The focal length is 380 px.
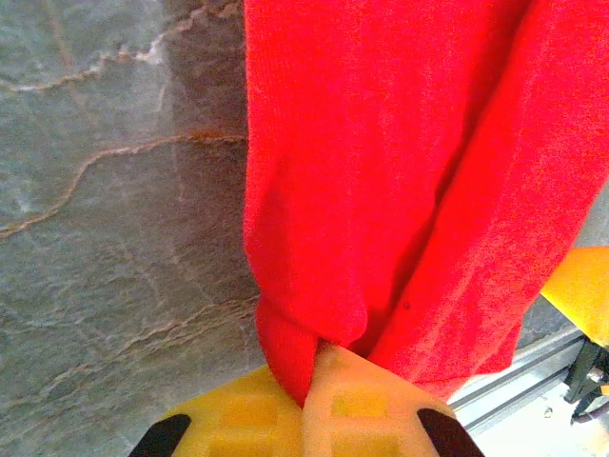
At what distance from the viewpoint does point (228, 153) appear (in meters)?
0.08

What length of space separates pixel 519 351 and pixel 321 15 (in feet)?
0.73

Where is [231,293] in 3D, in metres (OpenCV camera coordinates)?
(-0.016, 0.016, 0.090)

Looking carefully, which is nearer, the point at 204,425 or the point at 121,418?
the point at 204,425

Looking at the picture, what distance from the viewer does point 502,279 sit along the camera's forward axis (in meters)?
0.13

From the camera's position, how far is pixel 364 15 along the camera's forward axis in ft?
0.23

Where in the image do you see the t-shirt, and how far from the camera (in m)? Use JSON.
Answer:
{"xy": [400, 171], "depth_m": 0.093}

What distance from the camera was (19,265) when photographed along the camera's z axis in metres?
0.06

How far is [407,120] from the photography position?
88 mm

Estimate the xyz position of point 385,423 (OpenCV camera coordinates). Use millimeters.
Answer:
(14, 31, 60)

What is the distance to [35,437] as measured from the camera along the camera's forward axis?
7.8 cm

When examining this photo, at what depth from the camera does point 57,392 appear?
7.7cm

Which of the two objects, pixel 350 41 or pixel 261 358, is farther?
pixel 261 358

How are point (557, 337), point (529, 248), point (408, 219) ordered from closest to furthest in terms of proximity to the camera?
point (408, 219) < point (529, 248) < point (557, 337)

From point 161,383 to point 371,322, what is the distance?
0.189ft

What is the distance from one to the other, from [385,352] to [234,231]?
5.9 centimetres

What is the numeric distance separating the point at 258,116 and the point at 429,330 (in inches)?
3.20

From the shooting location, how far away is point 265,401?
0.07 m
